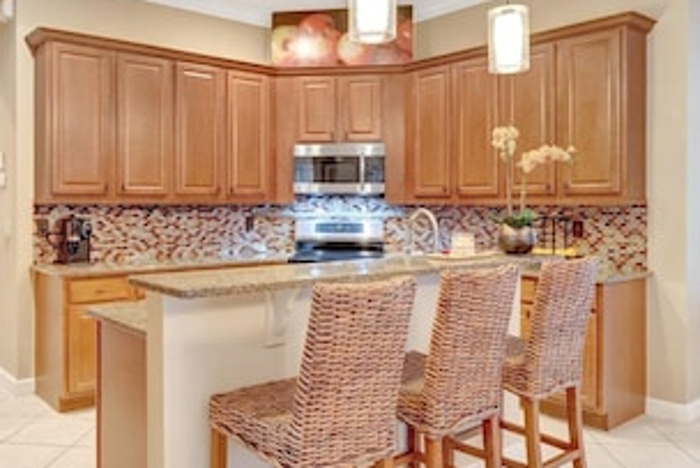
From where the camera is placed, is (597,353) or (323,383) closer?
(323,383)

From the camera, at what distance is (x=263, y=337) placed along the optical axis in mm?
2193

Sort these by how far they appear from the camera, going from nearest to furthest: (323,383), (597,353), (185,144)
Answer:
1. (323,383)
2. (597,353)
3. (185,144)

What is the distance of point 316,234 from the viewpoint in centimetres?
535

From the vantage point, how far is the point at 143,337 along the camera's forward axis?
6.77 ft

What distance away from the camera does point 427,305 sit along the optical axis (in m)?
2.85

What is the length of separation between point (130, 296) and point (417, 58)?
2965 millimetres

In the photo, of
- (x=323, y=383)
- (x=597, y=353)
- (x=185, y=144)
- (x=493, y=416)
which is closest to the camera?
(x=323, y=383)

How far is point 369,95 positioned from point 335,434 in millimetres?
3738

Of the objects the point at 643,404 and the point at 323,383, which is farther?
the point at 643,404

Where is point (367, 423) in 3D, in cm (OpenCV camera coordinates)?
(4, 53, 185)

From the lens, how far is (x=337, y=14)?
5.16m

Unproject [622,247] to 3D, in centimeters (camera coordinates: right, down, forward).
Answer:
(169, 8, 423)

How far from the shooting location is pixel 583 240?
446cm

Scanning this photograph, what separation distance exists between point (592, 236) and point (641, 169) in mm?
594

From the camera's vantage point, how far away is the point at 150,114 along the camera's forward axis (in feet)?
14.4

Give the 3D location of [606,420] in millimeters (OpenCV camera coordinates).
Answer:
(1416, 1044, 3794)

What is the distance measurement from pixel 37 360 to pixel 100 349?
208cm

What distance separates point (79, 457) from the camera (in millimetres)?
3198

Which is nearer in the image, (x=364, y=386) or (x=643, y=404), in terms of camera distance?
(x=364, y=386)

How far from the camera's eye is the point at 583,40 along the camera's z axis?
159 inches

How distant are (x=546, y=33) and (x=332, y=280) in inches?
115

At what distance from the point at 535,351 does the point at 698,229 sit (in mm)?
2050
